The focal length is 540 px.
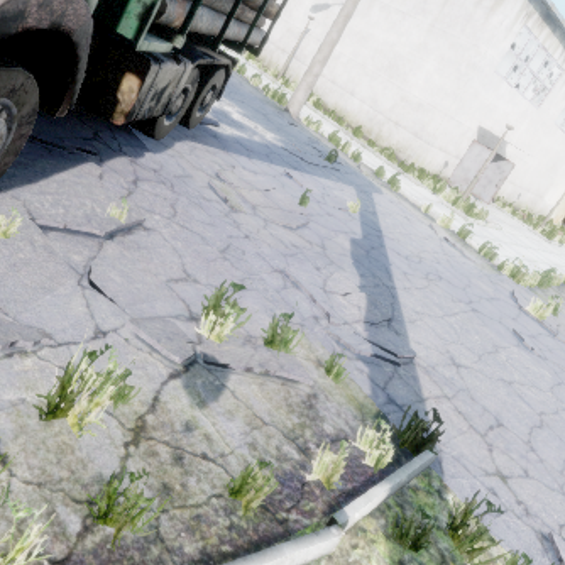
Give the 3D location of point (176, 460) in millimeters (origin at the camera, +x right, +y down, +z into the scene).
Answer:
(-598, 1005, 3499)

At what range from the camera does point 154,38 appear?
208 inches

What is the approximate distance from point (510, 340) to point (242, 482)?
6465 mm

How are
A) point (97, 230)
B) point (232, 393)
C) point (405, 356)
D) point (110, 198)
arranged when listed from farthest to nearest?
point (405, 356), point (110, 198), point (97, 230), point (232, 393)

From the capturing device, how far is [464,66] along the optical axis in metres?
18.6

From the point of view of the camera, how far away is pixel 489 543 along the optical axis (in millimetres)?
4289

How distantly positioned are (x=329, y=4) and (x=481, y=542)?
2388 cm

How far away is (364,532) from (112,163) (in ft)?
16.1

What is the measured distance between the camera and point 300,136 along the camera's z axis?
14.8 m

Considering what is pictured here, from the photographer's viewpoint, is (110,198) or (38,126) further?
(38,126)

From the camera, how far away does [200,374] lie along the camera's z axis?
13.9 feet

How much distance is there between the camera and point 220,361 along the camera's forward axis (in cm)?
443

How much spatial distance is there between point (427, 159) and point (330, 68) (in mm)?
6484

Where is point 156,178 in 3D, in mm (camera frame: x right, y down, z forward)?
(-1585, -1360, 6936)

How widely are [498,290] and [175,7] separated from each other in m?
8.66

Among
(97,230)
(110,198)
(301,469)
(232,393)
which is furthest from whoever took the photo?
(110,198)

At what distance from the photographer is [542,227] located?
24.5m

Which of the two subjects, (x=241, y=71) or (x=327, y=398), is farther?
(x=241, y=71)

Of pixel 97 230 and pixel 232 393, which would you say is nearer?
pixel 232 393

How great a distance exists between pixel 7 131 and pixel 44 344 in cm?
183

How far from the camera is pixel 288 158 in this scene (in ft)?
38.3

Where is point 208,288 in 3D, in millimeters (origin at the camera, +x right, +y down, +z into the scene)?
(-676, 17, 5319)

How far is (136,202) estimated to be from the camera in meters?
6.08
